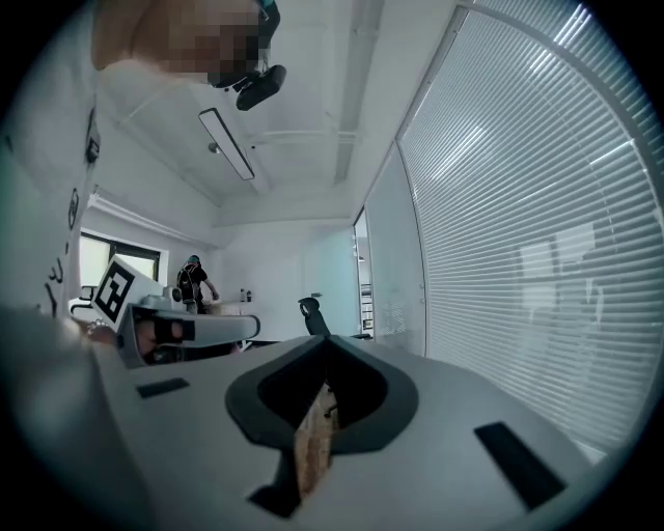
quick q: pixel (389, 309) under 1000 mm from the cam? no
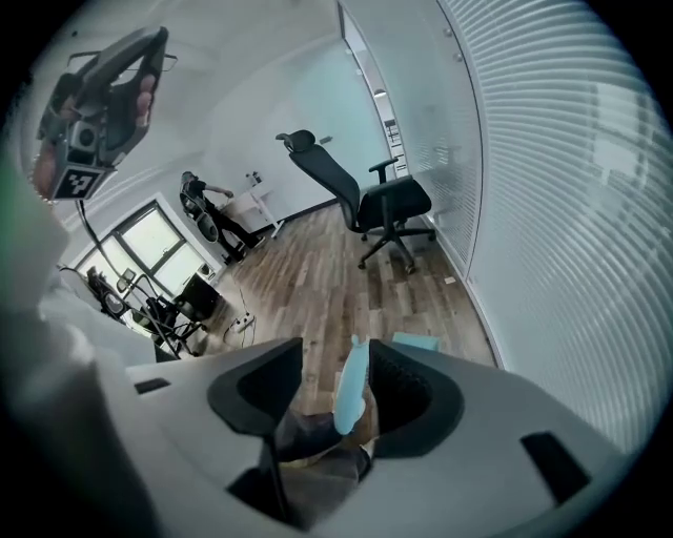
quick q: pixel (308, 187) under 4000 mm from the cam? yes
